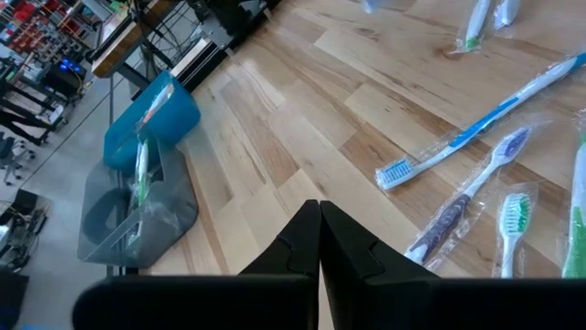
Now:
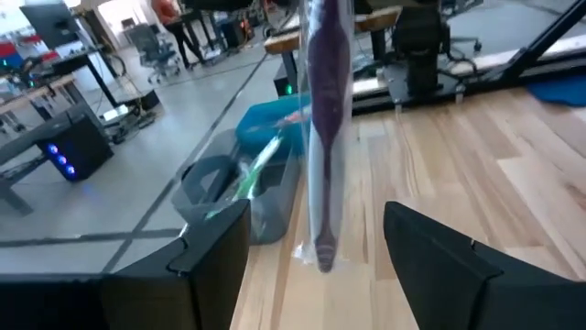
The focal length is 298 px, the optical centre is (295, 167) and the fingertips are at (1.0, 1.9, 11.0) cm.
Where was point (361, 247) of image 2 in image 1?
[256, 174]
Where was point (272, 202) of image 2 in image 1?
[165, 194]
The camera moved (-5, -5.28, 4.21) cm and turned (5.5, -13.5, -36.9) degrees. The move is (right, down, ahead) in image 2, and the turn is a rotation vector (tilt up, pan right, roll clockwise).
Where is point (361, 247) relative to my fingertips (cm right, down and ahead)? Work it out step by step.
In image 1: (256, 174)
Lens distortion: small
With the camera's turn undone = (256, 174) rotated by (-5.5, 13.5, 36.9) degrees = (316, 198)
Parallax in y = 198 - 247 = -49 px
Pixels from centre = 198 - 167 = 31 px
Depth = (focal length * move down - pixels from centre * move ahead) / parallax = (298 * (-5.28) - 31 * 4.21) / (-49) = (-1573.44 - 130.51) / (-49) = -1703.95 / (-49) = 34.8 cm
Right of the camera = (x - centre x) * depth / focal length = (361 - 295) * 34.8 / 298 = 7.7 cm
Down from the camera = (y - centre y) * depth / focal length = (247 - 167) * 34.8 / 298 = 9.3 cm
Offset = (right, down, depth) - fingertips = (7.7, 9.3, 34.8) - (1.0, 1.9, 11.0) = (6.7, 7.4, 23.8) cm
Would the fingertips close on that exact spot? no
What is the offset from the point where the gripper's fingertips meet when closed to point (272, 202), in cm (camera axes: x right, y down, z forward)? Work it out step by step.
In image 1: (165, 194)
Lens distortion: small
With the camera's turn undone = (165, 194) rotated by (-5.5, 13.5, 36.9) degrees = (238, 161)
Parallax in y = 161 - 202 = -41 px
Pixels from centre = 161 - 167 = -6 px
Depth = (focal length * move down - pixels from centre * move ahead) / parallax = (298 * (-5.28) - (-6) * 4.21) / (-41) = (-1573.44 - (-25.26)) / (-41) = -1548.18 / (-41) = 37.8 cm
Right of the camera = (x - centre x) * depth / focal length = (272 - 295) * 37.8 / 298 = -2.9 cm
Down from the camera = (y - centre y) * depth / focal length = (202 - 167) * 37.8 / 298 = 4.4 cm
Offset = (right, down, depth) - fingertips = (-2.9, 4.4, 37.8) - (1.0, 1.9, 11.0) = (-3.9, 2.5, 26.8) cm
Would the fingertips close on that exact spot? no
